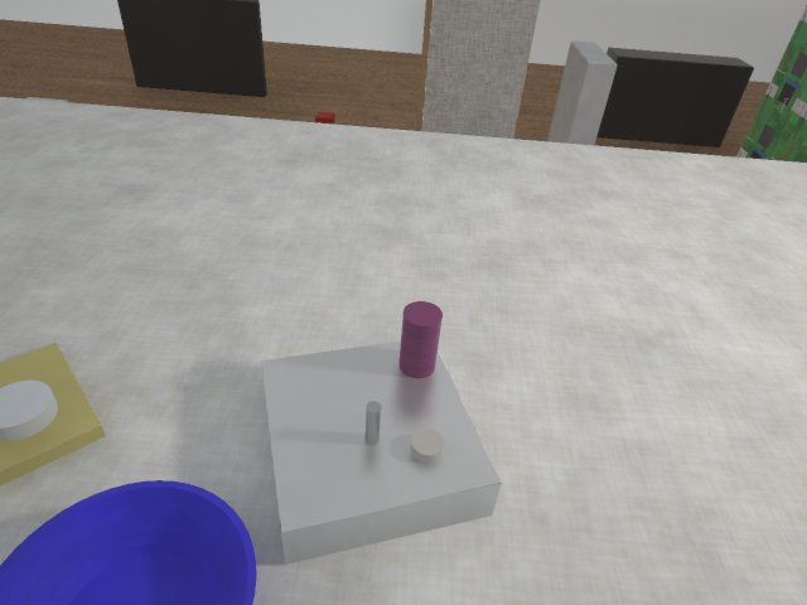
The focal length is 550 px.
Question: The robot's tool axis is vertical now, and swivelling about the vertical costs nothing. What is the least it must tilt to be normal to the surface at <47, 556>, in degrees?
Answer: about 53°

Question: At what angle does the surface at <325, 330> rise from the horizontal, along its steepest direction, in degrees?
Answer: about 0°

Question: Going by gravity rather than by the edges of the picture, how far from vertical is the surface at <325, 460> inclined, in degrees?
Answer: about 90°

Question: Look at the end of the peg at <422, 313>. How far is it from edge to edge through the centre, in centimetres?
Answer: about 2.7 cm

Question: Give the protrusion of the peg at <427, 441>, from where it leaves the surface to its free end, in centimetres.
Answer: about 0.8 cm

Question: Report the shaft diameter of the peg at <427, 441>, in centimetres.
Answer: about 2.1 cm

